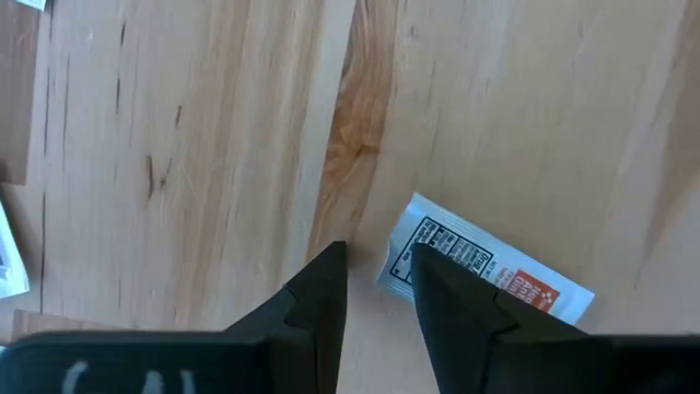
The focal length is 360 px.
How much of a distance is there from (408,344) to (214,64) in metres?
0.102

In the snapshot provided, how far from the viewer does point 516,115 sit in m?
0.102

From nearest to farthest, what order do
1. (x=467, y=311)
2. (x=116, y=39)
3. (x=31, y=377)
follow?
1. (x=31, y=377)
2. (x=467, y=311)
3. (x=116, y=39)

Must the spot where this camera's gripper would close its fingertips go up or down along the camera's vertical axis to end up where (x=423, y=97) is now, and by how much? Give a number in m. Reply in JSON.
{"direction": "up", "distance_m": 0.048}

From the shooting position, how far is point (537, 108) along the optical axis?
0.335ft

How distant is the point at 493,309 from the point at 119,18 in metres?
0.119

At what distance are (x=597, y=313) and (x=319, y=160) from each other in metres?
0.100

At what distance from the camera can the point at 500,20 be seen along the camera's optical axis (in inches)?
3.87

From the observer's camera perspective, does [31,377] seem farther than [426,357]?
No

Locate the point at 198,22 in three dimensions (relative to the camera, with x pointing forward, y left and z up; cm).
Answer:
(9.7, 4.3, 4.9)

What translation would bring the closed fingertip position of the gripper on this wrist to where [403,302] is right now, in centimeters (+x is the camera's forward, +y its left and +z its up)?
(0.0, -0.5, -1.2)

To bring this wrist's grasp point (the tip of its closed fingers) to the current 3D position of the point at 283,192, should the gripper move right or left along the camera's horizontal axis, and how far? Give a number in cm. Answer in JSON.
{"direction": "left", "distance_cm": 3.0}

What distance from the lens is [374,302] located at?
11.0cm

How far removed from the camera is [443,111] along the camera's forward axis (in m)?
0.102

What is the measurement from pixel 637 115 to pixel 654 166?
0.017 meters

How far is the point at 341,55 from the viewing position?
0.099 metres

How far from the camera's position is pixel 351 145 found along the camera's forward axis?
0.103 metres

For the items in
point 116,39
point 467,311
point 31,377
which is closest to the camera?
point 31,377

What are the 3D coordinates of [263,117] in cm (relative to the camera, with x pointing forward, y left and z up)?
(10.1, 2.6, 2.4)

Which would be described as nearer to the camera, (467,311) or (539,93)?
(467,311)

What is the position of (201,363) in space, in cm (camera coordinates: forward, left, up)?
(3.5, 1.5, -1.6)

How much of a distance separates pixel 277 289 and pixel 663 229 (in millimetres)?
120

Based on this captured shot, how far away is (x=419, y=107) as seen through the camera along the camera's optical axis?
0.333 ft

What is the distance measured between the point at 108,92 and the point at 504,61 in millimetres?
113

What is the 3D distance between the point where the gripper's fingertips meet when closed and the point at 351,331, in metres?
0.024

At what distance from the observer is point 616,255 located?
10.9cm

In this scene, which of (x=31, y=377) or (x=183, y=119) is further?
(x=183, y=119)
